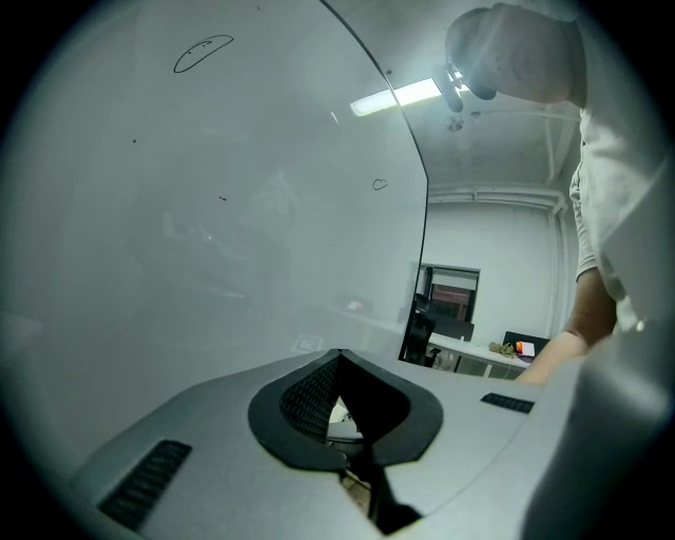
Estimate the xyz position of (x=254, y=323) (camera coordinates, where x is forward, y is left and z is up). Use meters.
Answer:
(0.130, 0.074, -0.048)

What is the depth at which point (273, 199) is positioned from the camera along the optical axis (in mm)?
130

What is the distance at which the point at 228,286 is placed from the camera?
110 millimetres

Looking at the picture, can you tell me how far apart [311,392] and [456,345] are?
6.548 feet

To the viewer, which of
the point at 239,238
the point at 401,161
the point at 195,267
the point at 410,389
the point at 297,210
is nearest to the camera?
the point at 410,389

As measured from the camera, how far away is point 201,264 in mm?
93

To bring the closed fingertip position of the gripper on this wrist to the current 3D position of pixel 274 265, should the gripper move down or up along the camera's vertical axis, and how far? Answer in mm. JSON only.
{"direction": "up", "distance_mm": 58}

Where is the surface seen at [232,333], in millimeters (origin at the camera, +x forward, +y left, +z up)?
(114, 88, -54)

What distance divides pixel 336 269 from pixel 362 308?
10.7cm

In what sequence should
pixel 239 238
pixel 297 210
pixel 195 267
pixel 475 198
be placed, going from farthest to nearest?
pixel 475 198 → pixel 297 210 → pixel 239 238 → pixel 195 267

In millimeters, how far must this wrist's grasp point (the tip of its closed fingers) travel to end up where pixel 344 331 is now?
140

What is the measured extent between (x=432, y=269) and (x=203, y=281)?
2.71 meters

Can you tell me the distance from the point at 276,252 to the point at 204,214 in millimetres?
68

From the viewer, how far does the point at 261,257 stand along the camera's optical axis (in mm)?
129

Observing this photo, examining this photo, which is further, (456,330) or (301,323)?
(456,330)

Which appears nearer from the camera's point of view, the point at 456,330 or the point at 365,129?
the point at 365,129

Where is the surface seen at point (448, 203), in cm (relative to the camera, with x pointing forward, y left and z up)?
(214.1, -178.1, 107.4)

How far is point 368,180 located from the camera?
0.24 meters

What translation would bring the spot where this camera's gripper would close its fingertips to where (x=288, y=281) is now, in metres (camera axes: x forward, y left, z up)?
(0.044, 0.057, 0.042)

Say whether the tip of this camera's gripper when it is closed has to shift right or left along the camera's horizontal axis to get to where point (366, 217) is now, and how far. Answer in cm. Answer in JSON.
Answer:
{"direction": "right", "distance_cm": 4.0}

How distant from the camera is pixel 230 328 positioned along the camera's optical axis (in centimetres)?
11.3

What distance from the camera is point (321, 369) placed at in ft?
0.27

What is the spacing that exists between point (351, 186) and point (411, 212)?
32.4 cm

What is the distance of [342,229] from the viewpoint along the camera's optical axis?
0.21m

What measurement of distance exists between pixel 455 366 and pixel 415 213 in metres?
2.23

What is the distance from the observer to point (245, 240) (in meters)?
0.12

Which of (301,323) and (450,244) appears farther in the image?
(450,244)
